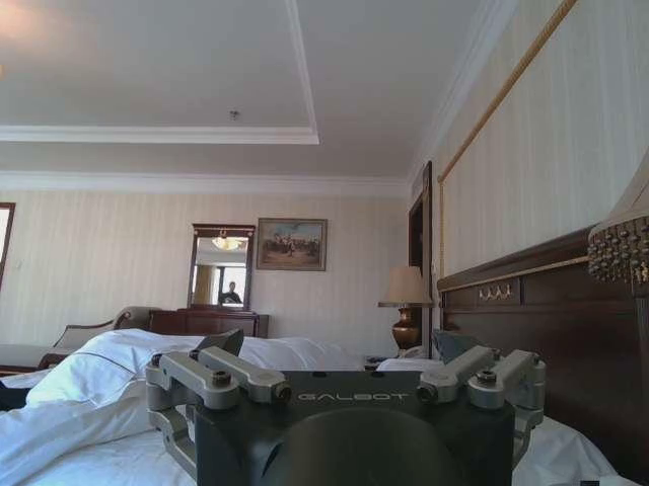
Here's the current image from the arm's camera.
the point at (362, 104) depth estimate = 3.0 metres.
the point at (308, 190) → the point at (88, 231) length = 2.7 metres.
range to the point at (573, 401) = 1.1 metres.
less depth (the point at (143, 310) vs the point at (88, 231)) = The point at (143, 310).
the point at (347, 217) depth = 4.6 metres.
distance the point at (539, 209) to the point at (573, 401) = 0.7 metres.
